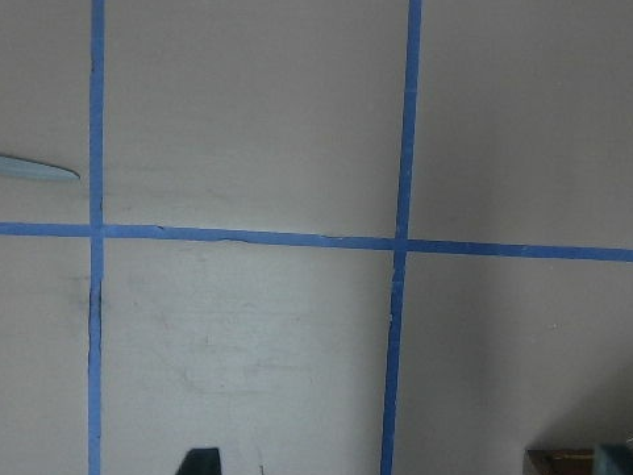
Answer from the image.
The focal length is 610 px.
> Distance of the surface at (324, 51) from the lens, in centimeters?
47.4
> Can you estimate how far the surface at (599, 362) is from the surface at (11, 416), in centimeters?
48.7
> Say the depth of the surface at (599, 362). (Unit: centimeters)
49.0
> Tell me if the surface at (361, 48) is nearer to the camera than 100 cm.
Yep
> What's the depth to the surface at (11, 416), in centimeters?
51.7
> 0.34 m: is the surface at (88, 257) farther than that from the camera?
Yep
